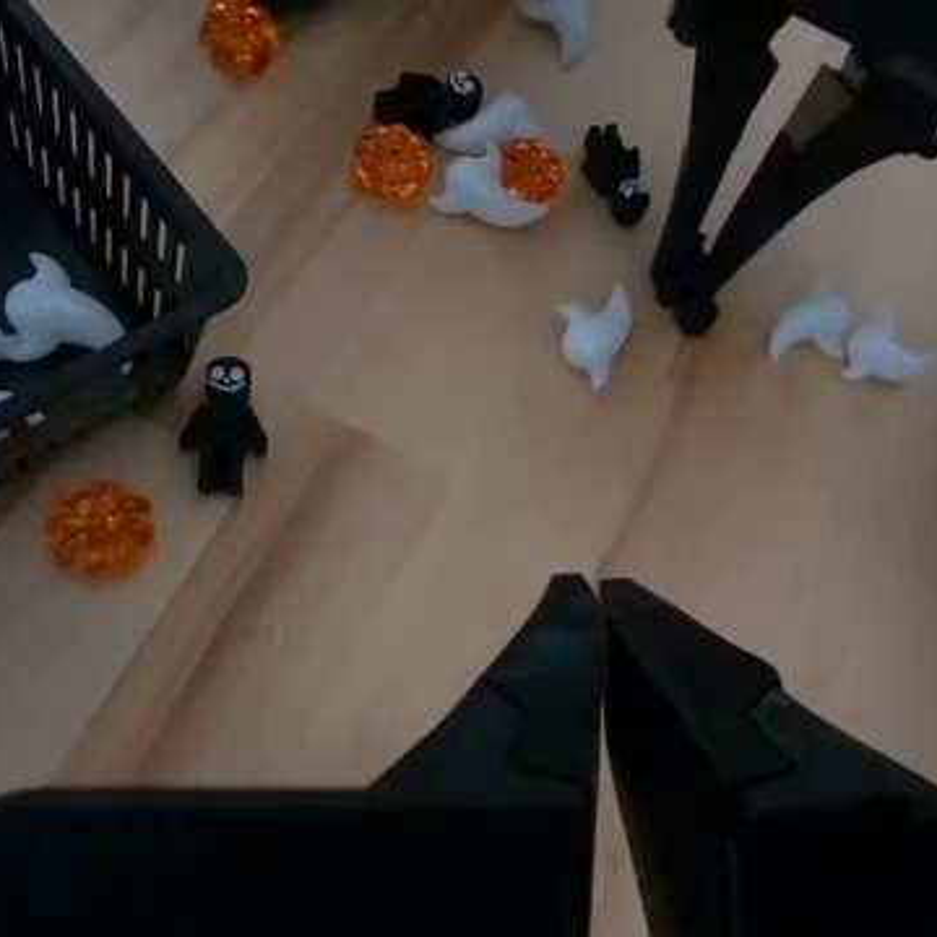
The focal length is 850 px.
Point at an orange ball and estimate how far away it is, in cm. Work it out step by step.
Location: (102, 532)
Edge pixels: (54, 506), (150, 553)
Span in the image = √((150 − 54)² + (553 − 506)²) = 107 px
Real span ≈ 2.4 cm
Depth = focal length × real span / span in the image = 850 × 2.4 / 107 = 19.1 cm
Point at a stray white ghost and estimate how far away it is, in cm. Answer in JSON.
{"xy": [815, 321], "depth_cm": 28.4}
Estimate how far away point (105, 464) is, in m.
0.208
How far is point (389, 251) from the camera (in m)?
0.253
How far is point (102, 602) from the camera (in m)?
0.197
